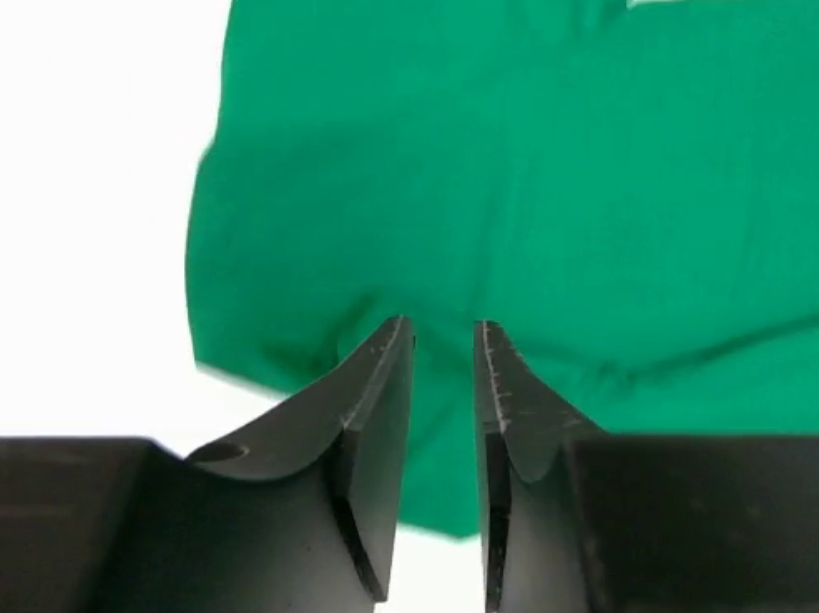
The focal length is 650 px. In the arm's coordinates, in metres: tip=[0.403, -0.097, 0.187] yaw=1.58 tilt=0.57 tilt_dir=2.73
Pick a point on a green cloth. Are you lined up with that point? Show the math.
Green cloth: at (726, 208)
Going straight down, the gripper lands at: (361, 165)
Offset right in the image ≈ 0.203 m
Offset up in the image ≈ -0.037 m
Image right, in the arm's axes = (cos(yaw), sin(yaw)) = (cos(1.58), sin(1.58)) = (-0.009, 1.000)
Image up, in the arm's axes = (-sin(yaw), cos(yaw)) = (-1.000, -0.009)
Move = offset right × image right + offset up × image up = 0.203 × (-0.009, 1.000) + (-0.037) × (-1.000, -0.009) = (0.035, 0.203) m
Goal = tip + move = (0.403, -0.097) + (0.035, 0.203) = (0.438, 0.106) m
Distance to move = √(0.035² + 0.203²) = 0.206 m
Lined up (within 0.02 m)? 0.206 ≥ 0.02, so no
